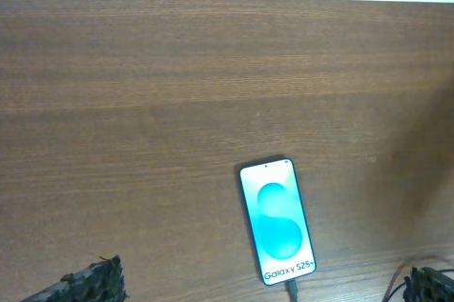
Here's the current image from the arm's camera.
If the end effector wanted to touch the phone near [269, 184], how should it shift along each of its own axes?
Left: 0.3 centimeters, then down: 12.3 centimeters, then forward: 29.3 centimeters
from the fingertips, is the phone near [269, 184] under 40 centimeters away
Yep
